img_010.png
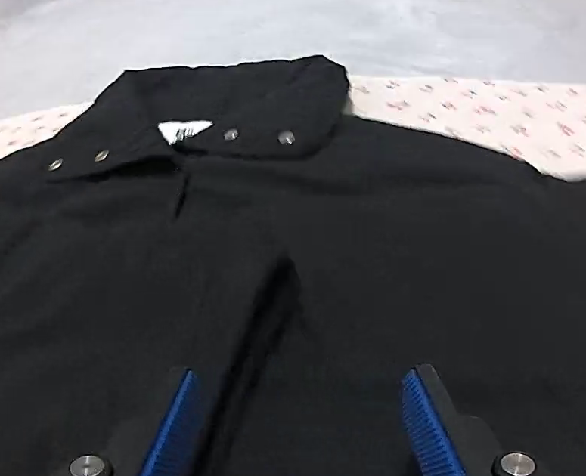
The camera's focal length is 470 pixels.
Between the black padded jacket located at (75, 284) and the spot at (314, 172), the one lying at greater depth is the spot at (314, 172).
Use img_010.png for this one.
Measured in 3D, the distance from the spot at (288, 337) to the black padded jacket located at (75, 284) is 134 mm.
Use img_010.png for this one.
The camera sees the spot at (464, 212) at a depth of 278 mm.
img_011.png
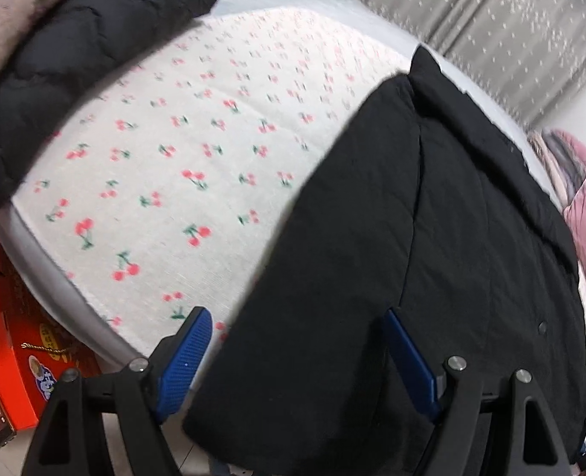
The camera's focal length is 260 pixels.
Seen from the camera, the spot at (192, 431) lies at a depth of 89 mm.
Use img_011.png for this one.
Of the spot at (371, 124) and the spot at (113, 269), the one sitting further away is the spot at (371, 124).
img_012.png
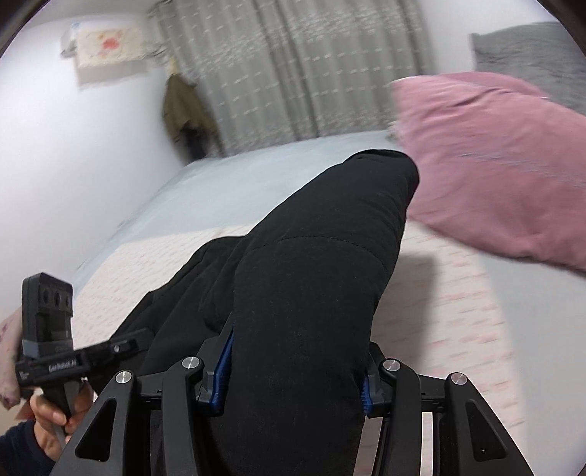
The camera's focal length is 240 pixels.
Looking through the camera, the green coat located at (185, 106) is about 1951 mm away.
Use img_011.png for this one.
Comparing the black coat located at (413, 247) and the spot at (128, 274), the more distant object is the black coat located at (413, 247).
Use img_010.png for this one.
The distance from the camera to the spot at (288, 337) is 220 mm.
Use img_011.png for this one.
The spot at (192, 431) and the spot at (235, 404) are 27 mm apart.
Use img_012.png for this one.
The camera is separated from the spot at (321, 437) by 57 mm.
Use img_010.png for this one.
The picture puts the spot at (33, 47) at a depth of 761 mm.
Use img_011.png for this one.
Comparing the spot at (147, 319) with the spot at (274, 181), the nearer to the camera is the spot at (147, 319).
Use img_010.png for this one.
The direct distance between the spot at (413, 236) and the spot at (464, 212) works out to 38 mm.
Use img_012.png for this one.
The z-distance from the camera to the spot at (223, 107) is 2185 mm.
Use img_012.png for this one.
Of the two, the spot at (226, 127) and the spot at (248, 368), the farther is the spot at (226, 127).
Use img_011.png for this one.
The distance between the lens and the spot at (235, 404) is 96 mm.
